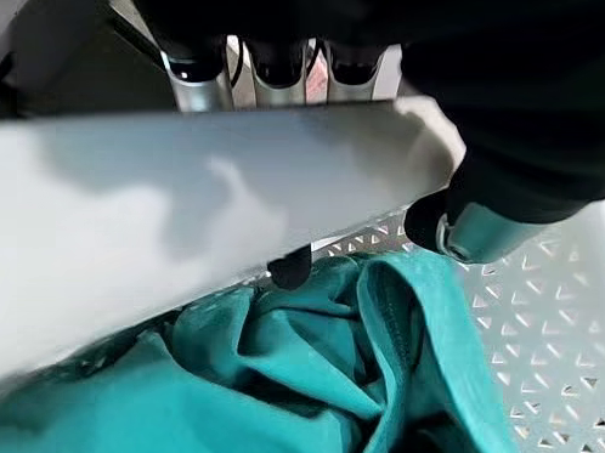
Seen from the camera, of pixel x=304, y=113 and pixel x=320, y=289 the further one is pixel x=320, y=289.
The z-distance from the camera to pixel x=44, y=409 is 11.2 cm.
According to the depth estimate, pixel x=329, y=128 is 9.4 cm from the camera.
